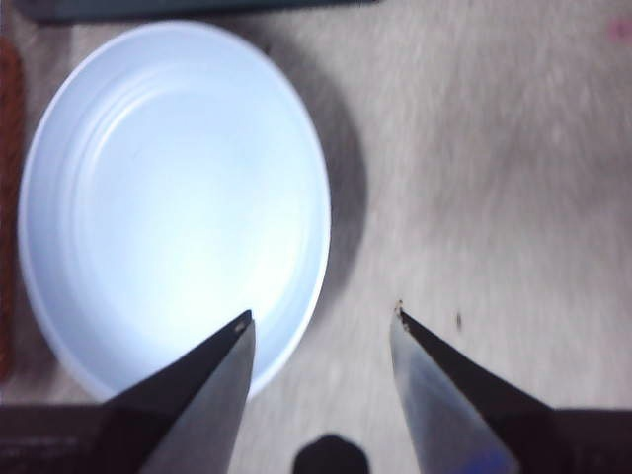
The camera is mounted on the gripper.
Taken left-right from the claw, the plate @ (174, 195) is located 8.8 centimeters to the left.
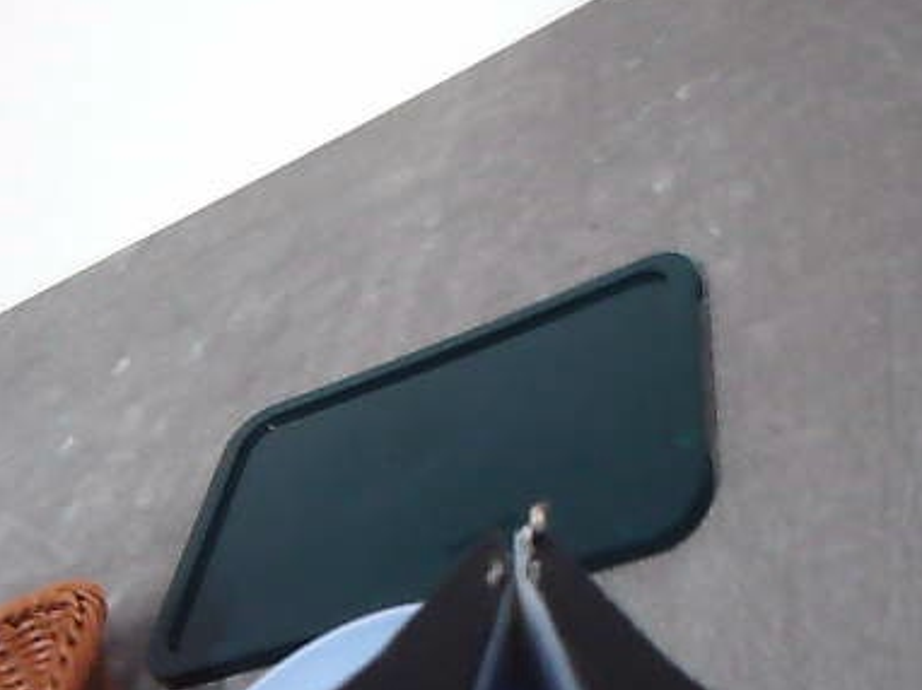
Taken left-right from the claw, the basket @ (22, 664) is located 21.0 centimeters to the left.
